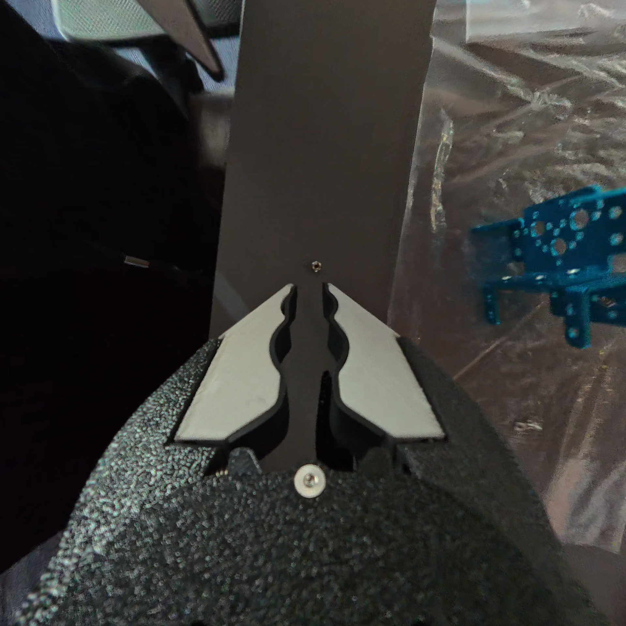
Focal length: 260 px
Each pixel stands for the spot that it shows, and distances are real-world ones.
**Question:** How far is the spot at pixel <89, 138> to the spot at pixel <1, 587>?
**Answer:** 202.8 cm

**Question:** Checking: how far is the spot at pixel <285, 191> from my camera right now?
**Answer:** 15.6 cm

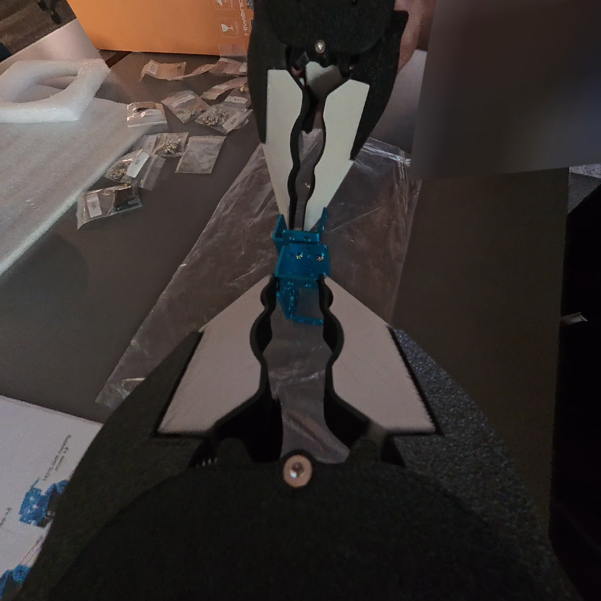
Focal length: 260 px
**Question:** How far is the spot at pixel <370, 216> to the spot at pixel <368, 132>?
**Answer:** 7.7 cm

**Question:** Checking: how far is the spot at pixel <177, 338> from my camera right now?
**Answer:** 19.3 cm

